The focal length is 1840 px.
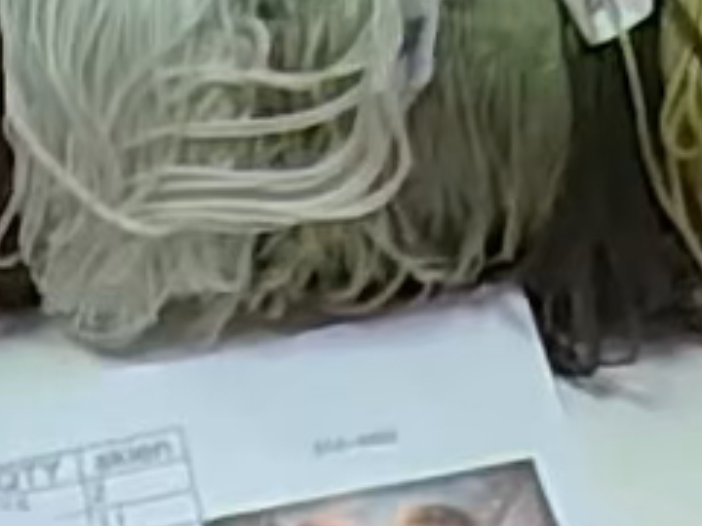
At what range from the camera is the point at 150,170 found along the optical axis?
0.348 metres

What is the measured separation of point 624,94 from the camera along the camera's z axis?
34.5 centimetres

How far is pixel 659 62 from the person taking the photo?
0.347 meters

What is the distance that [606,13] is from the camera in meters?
0.343

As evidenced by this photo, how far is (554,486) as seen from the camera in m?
0.373

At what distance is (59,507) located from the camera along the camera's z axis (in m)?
0.366

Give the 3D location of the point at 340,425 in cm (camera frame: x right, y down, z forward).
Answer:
(-0.2, 3.4, 38.2)

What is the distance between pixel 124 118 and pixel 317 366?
0.077 m

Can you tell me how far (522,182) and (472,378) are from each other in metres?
0.049

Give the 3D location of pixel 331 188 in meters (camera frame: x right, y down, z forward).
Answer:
(-0.004, -0.014, 0.348)

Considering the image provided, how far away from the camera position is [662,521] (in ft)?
1.204

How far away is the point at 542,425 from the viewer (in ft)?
1.254

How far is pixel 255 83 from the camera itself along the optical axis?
0.344 meters

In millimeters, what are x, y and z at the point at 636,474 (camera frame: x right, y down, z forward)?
(57, 42, 375)

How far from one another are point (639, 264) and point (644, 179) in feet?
0.060
